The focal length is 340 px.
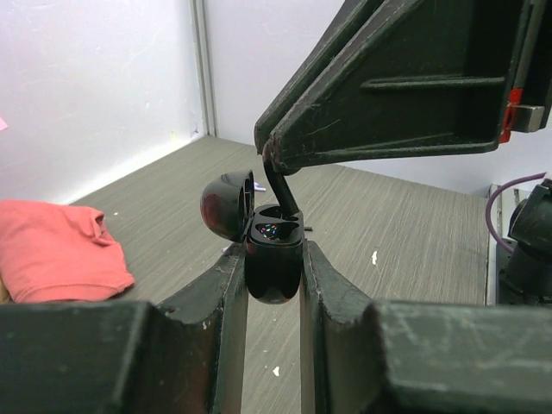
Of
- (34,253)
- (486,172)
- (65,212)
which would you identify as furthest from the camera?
(486,172)

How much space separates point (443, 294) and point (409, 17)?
1.402 feet

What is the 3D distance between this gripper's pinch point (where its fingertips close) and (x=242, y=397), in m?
0.253

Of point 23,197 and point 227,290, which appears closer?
point 227,290

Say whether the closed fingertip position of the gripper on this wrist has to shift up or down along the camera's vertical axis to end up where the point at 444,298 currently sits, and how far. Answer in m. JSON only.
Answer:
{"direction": "down", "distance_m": 0.102}

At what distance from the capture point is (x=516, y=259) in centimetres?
43.3

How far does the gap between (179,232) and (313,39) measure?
1.638 feet

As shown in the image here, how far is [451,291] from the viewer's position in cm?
45.2

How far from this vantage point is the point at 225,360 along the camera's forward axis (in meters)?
0.080

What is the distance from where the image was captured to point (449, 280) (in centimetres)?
46.9

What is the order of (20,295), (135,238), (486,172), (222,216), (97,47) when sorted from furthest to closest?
(486,172), (97,47), (135,238), (20,295), (222,216)

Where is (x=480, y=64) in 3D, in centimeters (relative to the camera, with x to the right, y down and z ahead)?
(6.9, -4.9, 11.3)

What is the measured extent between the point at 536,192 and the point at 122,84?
74.5cm

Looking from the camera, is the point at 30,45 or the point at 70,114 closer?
the point at 30,45

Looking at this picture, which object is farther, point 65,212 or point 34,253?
point 65,212

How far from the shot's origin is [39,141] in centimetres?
59.6

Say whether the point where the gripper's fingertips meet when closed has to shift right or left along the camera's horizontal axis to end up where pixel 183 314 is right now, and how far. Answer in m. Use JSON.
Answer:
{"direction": "left", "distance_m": 0.017}

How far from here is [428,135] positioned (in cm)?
12.3

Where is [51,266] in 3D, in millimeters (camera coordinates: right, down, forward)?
(-285, 74, 425)

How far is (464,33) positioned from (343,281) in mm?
92

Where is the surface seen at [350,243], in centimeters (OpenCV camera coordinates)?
(11.8, 5.6, 53.8)

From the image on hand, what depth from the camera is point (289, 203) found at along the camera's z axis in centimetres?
12.5

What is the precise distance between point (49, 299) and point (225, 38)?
699 millimetres

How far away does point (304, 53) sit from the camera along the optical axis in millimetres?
750

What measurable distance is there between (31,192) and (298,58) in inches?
23.81

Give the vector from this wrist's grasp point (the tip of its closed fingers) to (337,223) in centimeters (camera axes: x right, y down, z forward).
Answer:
(10.8, 1.0, 43.4)

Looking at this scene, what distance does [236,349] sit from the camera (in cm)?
10.2
